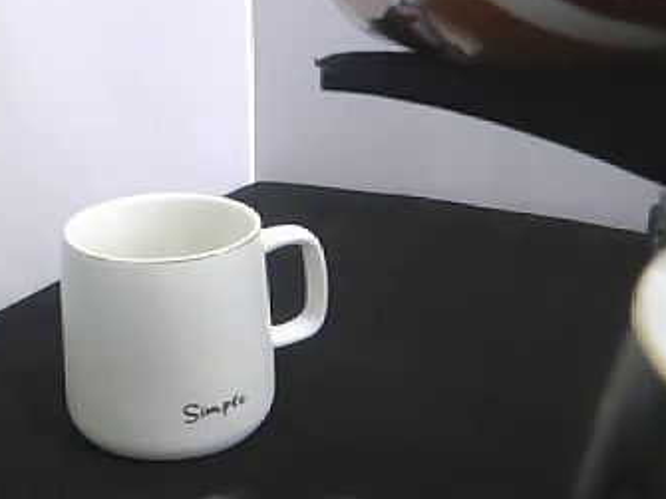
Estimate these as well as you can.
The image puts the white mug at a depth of 0.38 metres.
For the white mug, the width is 0.12 metres.
